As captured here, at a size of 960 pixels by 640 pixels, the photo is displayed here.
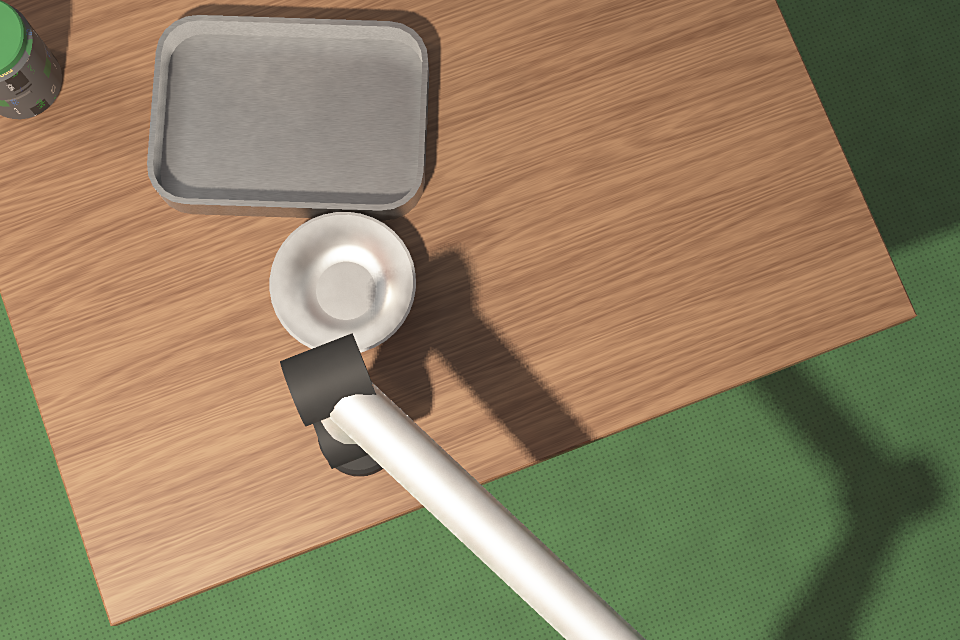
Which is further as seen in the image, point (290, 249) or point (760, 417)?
point (760, 417)

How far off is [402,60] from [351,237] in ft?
0.681

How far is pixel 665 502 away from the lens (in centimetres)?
223.1

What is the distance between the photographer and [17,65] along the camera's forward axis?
1.505m

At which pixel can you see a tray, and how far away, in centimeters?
[289, 117], 161.7 centimeters

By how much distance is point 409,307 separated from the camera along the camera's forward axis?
153.8cm

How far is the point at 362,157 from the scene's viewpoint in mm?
1609

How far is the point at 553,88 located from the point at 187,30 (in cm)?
39.9

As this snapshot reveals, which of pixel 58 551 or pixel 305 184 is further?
pixel 58 551

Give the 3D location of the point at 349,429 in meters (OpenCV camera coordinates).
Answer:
(-0.113, 0.095, 1.306)

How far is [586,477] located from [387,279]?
2.489 feet

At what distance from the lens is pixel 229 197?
160.0 centimetres

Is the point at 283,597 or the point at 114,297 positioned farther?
the point at 283,597

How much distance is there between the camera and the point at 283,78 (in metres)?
1.625

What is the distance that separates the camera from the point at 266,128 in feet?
5.297

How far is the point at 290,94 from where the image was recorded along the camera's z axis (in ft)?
5.321

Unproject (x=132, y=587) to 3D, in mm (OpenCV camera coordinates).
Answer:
(-353, 272, 1526)

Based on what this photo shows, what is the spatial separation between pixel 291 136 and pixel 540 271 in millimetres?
304
